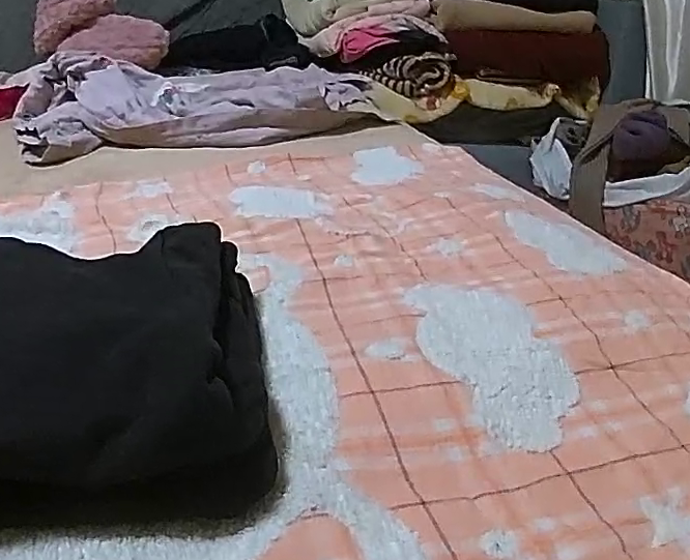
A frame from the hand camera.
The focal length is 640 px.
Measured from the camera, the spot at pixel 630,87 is 174 cm away.
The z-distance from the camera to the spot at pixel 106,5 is 172 cm.
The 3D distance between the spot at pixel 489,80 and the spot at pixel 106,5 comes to 112 cm.
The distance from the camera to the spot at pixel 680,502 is 27 cm.
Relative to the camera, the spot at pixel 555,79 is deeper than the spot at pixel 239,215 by 116 cm.
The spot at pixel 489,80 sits 174 cm from the camera.
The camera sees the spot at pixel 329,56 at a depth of 177 cm.
